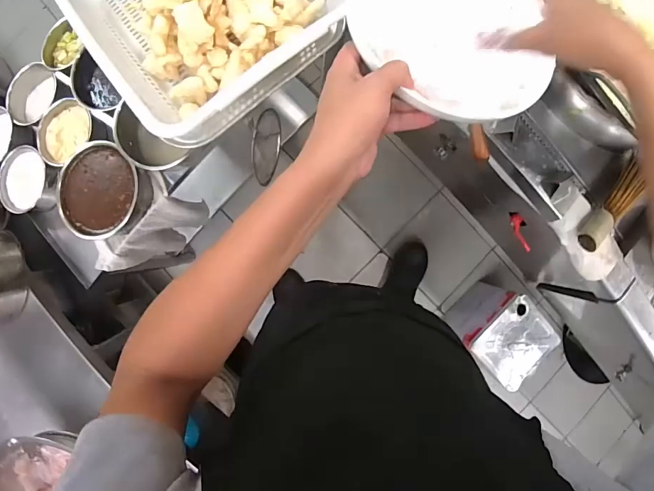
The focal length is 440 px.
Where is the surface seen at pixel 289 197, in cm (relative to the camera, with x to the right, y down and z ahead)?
(-2.9, -3.6, 33.0)

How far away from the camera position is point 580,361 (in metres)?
1.35

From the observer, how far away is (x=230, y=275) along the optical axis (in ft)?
1.10

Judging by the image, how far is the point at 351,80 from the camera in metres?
0.34

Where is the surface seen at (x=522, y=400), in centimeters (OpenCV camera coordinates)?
(78.3, 63.9, 157.1)

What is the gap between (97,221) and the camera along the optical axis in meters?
0.65

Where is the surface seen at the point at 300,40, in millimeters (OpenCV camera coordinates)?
(-37, -259, 513)

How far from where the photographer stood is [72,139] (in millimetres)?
705

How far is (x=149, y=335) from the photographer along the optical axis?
335mm

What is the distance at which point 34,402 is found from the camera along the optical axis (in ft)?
2.21

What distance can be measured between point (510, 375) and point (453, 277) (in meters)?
0.44

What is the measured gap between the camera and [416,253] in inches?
61.53

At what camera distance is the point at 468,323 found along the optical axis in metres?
1.34

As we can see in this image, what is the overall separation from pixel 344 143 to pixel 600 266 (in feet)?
2.36
